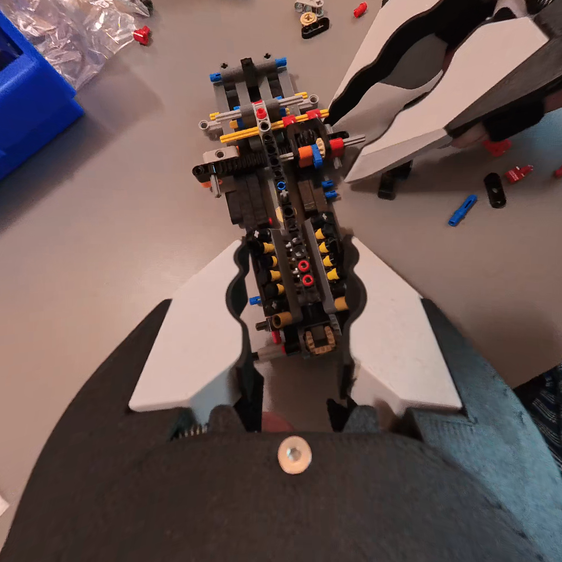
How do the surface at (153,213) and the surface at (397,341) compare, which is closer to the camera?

The surface at (397,341).

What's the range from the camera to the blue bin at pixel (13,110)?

17.2 cm.

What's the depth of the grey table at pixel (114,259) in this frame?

19.5 cm.

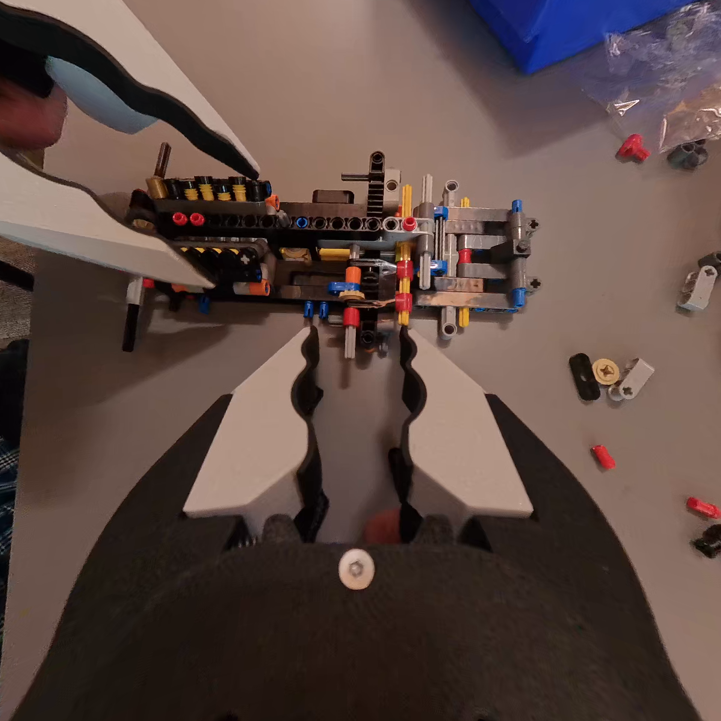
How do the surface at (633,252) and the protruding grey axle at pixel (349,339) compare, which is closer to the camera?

The protruding grey axle at pixel (349,339).

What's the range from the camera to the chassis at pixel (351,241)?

14.5 cm.

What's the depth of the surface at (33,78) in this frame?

11.8 cm.

